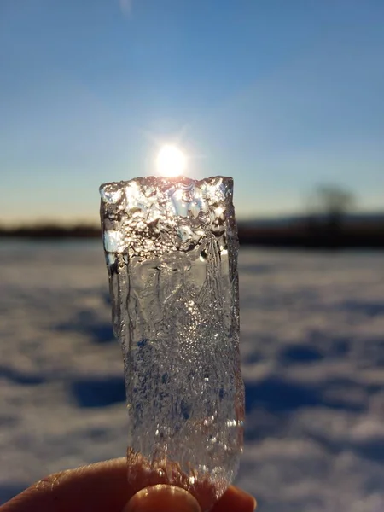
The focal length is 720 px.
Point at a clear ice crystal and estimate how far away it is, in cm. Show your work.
Pixel: (177, 328)
Edge pixels: (164, 179), (202, 507)
Size in the image = √((202 − 164)² + (507 − 179)²) = 330 px
Physical size ≈ 8.0 cm
Depth = focal length × physical size / size in the image = 720 × 8.0 / 330 = 17.5 cm
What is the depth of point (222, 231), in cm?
17.7
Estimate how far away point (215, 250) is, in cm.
17.7
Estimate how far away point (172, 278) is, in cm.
17.5
